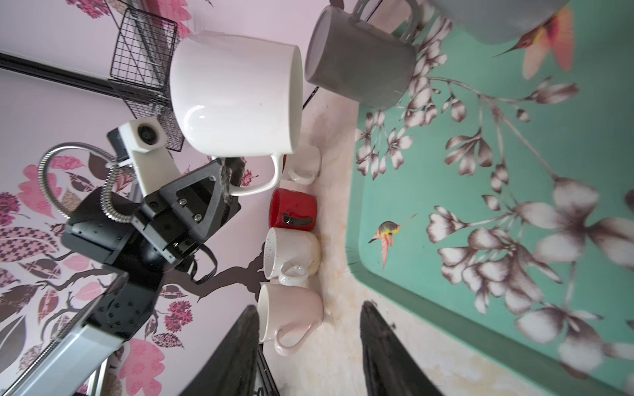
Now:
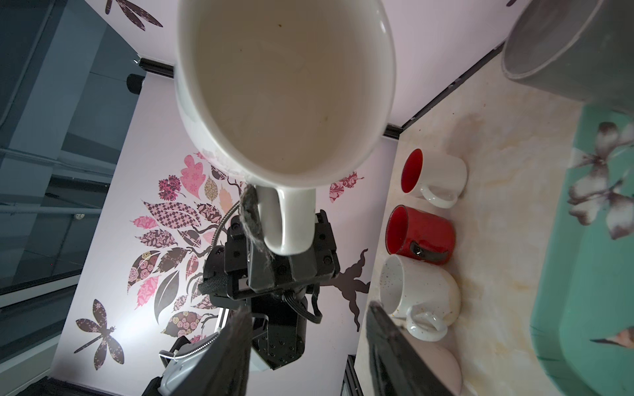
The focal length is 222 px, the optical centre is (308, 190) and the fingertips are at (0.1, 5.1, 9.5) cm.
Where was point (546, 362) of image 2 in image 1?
[351, 265]
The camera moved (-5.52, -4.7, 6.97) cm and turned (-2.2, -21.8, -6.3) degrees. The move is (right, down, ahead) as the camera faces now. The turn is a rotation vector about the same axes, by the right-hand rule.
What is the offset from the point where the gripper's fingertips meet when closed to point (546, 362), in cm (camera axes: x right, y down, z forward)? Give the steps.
Match in image 1: (351, 265)
Lens distortion: small
With the camera's turn undone = (351, 265) rotated by (2.2, 21.8, 6.3) degrees = (439, 276)
Parallax in x = 439 − 546 = -107 px
Pixels from centre = 439 − 308 = 131 px
Depth = (focal length × move right − pixels from centre × move ahead) / parallax = (222 × (-5.52) − 131 × 6.97) / (-107) = (-1225.44 − 913.07) / (-107) = -2138.51 / (-107) = 20.0 cm
Right of the camera ≈ 21.4 cm
Down from the camera ≈ 14.4 cm
From the fingertips = (right, down, depth) − fingertips = (21.4, 14.4, 20.0) − (0.1, 5.1, 9.5) = (21.3, 9.3, 10.5) cm
Is that point where the fingertips would close? no
